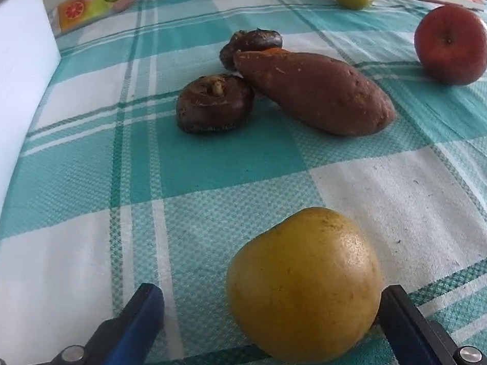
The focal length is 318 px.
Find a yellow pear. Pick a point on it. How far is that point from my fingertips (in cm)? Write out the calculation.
Where the fingertips would meet: at (268, 287), depth ~ 13.1 cm
Yellow pear: at (304, 285), depth ~ 8.1 cm
Ahead = object depth - fingertip depth = 8.1 - 13.1 = -5.0 cm
Right of the fingertips ~ 1.0 cm
Down from the fingertips ~ -1.3 cm
Straight-line distance = sqrt(ahead**2 + right**2 + down**2) = sqrt((-5.0)**2 + 1.0**2 + (-1.3)**2) = 5.3 cm
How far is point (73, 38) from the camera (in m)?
0.309
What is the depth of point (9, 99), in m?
0.162
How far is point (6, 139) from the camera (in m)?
0.155
